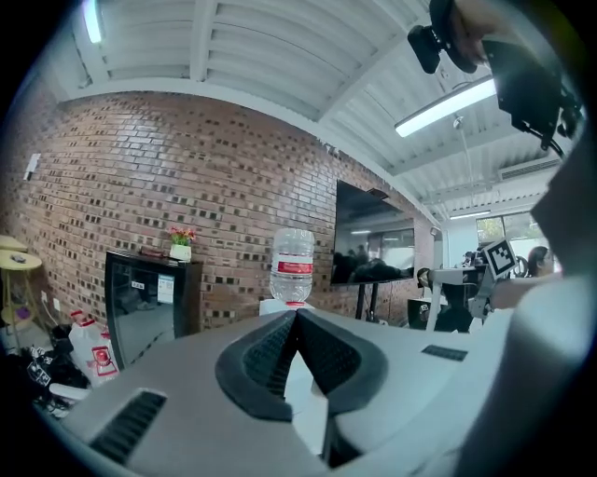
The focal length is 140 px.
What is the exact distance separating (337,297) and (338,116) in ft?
7.727

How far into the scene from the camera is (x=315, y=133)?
1510 millimetres

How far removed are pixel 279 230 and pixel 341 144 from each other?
1.661 meters

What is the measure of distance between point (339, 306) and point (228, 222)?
4.398 ft

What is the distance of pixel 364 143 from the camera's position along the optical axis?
205.5 cm

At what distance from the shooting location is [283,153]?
124.8 cm

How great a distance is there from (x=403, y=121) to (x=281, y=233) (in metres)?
1.786

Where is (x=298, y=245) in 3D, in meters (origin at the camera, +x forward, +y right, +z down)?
(0.802, -0.010, 0.056)

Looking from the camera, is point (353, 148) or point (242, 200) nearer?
point (242, 200)

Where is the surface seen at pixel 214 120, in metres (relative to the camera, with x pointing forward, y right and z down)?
(0.947, -0.782, -1.042)

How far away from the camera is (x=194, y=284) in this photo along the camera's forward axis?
0.625m

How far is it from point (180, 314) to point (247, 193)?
0.909 m

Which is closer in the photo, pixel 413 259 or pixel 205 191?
pixel 205 191

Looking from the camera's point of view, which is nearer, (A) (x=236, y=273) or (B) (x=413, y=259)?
(A) (x=236, y=273)

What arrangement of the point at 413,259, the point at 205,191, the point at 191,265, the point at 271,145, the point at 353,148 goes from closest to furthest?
the point at 191,265, the point at 205,191, the point at 271,145, the point at 413,259, the point at 353,148

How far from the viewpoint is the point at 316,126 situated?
1539 mm

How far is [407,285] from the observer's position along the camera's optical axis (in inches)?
91.08

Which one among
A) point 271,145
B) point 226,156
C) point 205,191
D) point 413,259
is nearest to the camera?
point 205,191

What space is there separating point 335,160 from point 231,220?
1.386 m

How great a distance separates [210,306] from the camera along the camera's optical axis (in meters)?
0.839

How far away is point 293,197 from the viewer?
1.250 metres

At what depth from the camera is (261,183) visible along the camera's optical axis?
3.664 ft

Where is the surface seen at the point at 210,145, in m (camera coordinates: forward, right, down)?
(0.930, -0.742, -0.740)
